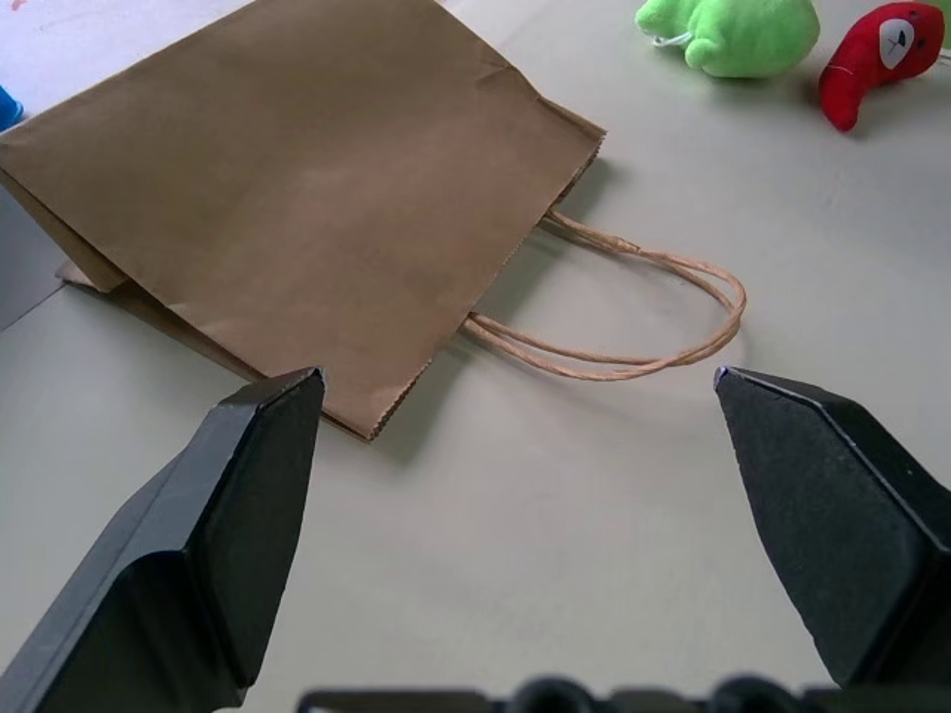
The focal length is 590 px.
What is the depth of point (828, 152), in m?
0.314
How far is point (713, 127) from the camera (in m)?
0.324
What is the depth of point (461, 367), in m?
0.220
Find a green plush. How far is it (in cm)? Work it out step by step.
Position in the image: (731, 37)
Edges: (656, 38), (816, 38)
Apparent size = 816 − 656 = 160 px
Actual size ≈ 8.9 cm
Distance from the camera = focal length × actual size ÷ apparent size = 590 × 8.9 ÷ 160 = 32.8 cm
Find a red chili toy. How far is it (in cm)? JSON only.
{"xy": [896, 40], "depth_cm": 32.7}
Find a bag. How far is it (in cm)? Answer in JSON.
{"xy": [302, 189], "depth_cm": 22.7}
